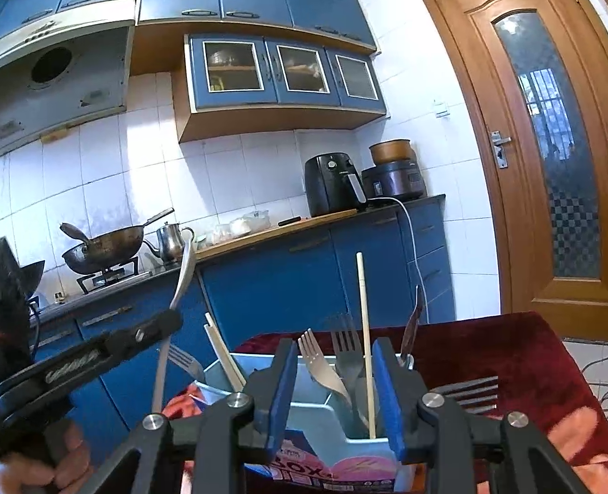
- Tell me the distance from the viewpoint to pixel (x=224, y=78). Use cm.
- 101.0 centimetres
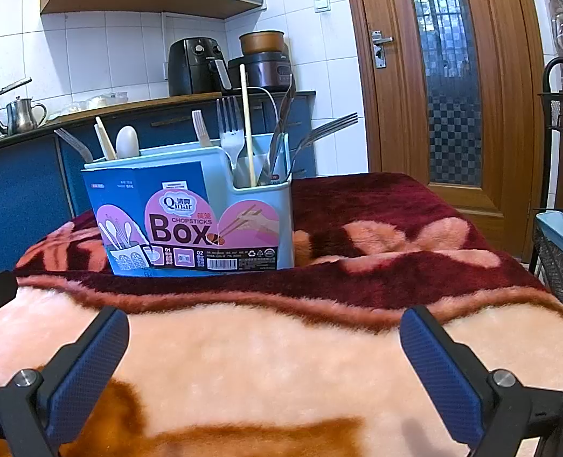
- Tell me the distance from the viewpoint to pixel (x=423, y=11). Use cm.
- 111.7 centimetres
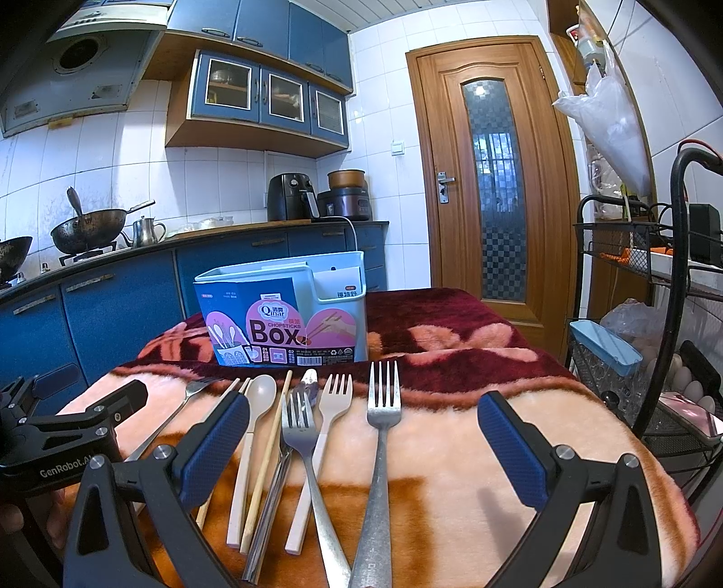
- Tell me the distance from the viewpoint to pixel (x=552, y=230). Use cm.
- 112.0 centimetres
